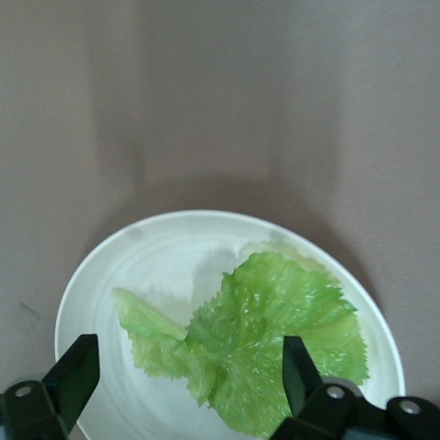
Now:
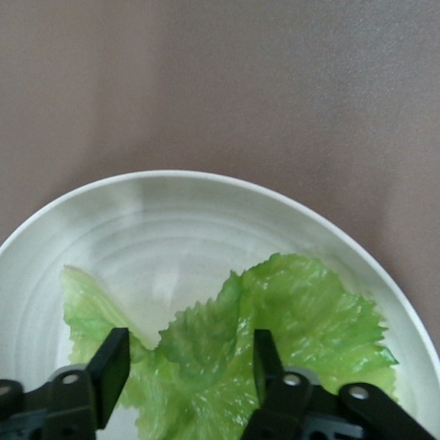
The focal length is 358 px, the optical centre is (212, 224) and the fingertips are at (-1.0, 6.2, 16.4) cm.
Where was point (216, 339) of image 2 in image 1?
[225, 321]
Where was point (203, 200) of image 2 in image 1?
[195, 225]
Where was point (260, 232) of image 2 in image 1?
[239, 238]
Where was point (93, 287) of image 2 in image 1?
[135, 300]
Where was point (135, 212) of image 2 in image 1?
[151, 242]
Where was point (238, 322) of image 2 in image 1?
[240, 305]
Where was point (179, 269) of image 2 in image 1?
[191, 274]
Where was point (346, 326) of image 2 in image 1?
[313, 294]
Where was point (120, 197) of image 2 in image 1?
[138, 236]
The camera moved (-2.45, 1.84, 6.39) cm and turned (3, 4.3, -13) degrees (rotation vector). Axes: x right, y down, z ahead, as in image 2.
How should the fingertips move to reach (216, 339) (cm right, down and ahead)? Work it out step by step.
In image 1: (225, 321)
Lens distortion: small
Corrected for the turn = (225, 321) rotated by (-3, -4.3, 13) degrees = (174, 339)
Shift in x = 174 − 216 = -42 px
Pixels from centre = 174 − 212 = -38 px
Depth = (focal length × move right − pixels from centre × move ahead) ÷ shift = (358 × (-2.45) − (-38) × 6.39) ÷ (-42) = (-877.1 − (-242.82)) ÷ (-42) = -634.28 ÷ (-42) = 15.1 cm
Right of the camera = (x − centre x) × depth ÷ focal length = (216 − 212) × 15.1 ÷ 358 = 0.2 cm
Down from the camera = (y − centre y) × depth ÷ focal length = (339 − 224) × 15.1 ÷ 358 = 4.9 cm
Offset = (right, down, depth) − fingertips = (0.2, 4.9, 15.1) − (-1.0, 6.2, 16.4) = (1.2, -1.3, -1.3) cm
If I closed now, would that point be between the fingertips? maybe
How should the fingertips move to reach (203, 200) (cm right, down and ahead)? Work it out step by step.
In image 1: (195, 225)
Lens distortion: small
Corrected for the turn = (195, 225) rotated by (-3, -4.3, 13) degrees = (166, 237)
Shift in x = 166 − 203 = -37 px
Pixels from centre = 166 − 212 = -46 px
Depth = (focal length × move right − pixels from centre × move ahead) ÷ shift = (358 × (-2.45) − (-46) × 6.39) ÷ (-37) = (-877.1 − (-293.94)) ÷ (-37) = -583.16 ÷ (-37) = 15.8 cm
Right of the camera = (x − centre x) × depth ÷ focal length = (203 − 212) × 15.8 ÷ 358 = -0.4 cm
Down from the camera = (y − centre y) × depth ÷ focal length = (200 − 224) × 15.8 ÷ 358 = -1.1 cm
Offset = (right, down, depth) − fingertips = (-0.4, -1.1, 15.8) − (-1.0, 6.2, 16.4) = (0.6, -7.3, -0.6) cm
If I closed now, would that point be between the fingertips? no
